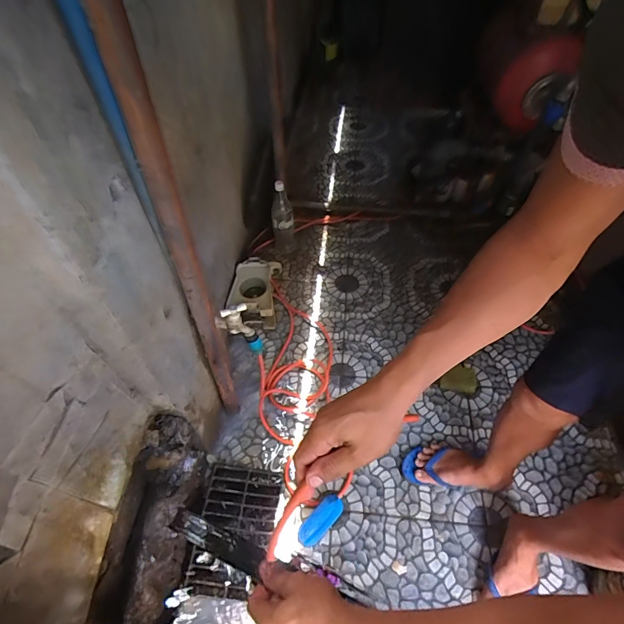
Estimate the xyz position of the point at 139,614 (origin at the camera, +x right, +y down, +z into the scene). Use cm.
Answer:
(-34.6, 60.9, 75.9)

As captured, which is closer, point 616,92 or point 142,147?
point 616,92

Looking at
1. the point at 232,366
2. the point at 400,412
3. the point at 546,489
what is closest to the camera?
the point at 400,412

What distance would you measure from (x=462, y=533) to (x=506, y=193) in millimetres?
1274

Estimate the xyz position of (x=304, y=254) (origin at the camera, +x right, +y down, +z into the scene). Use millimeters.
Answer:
(-31, -239, 1576)

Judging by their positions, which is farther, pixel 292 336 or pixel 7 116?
pixel 292 336

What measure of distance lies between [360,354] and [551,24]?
3.994 ft

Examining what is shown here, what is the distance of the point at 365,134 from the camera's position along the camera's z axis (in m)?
2.13

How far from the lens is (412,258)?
5.077 ft

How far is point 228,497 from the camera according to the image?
1.03 metres

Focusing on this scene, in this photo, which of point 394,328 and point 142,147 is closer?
point 142,147

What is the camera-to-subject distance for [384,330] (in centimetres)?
134.1

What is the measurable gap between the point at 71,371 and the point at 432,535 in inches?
36.02

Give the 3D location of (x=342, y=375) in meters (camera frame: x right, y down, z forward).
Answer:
(0.099, 0.207, 1.241)

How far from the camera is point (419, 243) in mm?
1595

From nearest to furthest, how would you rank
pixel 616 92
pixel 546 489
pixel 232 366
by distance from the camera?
1. pixel 616 92
2. pixel 546 489
3. pixel 232 366

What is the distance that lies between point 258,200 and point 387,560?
3.993ft

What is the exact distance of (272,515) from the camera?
1.02 metres

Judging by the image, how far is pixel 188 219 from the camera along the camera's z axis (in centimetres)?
105.8

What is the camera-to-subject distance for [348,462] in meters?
0.36

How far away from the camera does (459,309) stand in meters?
0.39

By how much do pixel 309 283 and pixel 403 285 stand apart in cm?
36.5

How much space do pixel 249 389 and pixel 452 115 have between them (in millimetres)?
1478
